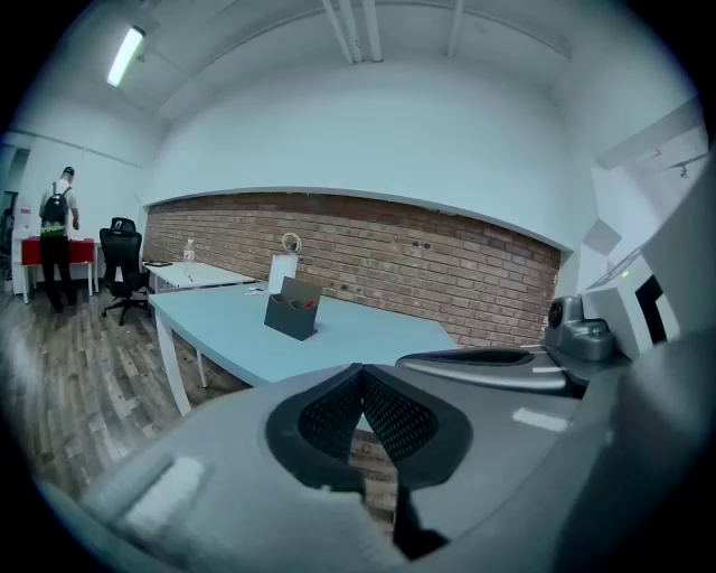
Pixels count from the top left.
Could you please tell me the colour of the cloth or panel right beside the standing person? Red
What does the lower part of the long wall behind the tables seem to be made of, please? Brick
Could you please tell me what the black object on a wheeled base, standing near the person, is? It is a black office chair.
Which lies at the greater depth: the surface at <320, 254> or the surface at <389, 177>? The surface at <320, 254>.
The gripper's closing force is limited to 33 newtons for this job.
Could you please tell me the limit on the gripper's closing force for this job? The gripper's closing force is limited to 33 newtons.
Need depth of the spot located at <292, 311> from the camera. 467 millimetres.
